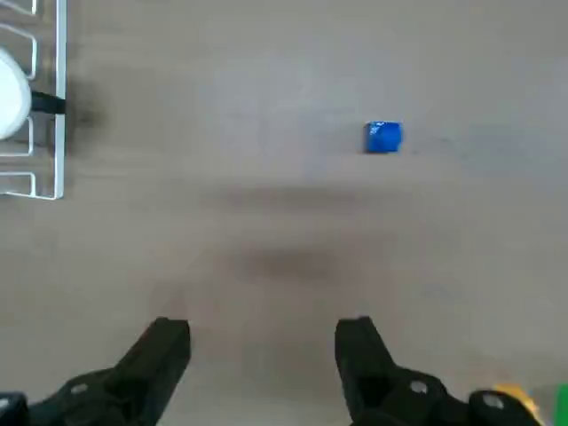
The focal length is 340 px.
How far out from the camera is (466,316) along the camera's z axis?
1.472 ft

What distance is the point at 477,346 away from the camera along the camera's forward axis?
458mm

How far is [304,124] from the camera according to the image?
39.9 cm

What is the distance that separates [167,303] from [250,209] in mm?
166

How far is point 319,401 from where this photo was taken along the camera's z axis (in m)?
0.473

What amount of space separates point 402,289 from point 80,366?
0.443m

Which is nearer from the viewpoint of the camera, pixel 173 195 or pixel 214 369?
pixel 173 195

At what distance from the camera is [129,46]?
38.2 cm

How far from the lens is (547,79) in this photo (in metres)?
0.389

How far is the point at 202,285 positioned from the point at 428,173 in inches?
12.26

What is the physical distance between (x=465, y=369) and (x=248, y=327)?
0.302 meters

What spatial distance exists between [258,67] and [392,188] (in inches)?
8.30

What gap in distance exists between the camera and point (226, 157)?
0.407 metres

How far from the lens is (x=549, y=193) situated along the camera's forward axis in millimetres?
416

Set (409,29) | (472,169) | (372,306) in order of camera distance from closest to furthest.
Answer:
1. (409,29)
2. (472,169)
3. (372,306)

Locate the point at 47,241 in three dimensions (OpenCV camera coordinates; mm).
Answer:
(-300, 32, 427)

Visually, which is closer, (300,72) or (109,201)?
(300,72)

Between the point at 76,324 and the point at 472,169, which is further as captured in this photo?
the point at 76,324

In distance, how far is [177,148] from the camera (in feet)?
1.327

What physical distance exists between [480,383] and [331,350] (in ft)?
0.703

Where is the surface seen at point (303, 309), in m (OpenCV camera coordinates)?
(0.021, 0.120, 0.446)

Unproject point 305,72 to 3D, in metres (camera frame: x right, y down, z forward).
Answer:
(0.022, -0.163, 0.387)

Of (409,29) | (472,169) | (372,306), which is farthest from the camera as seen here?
(372,306)
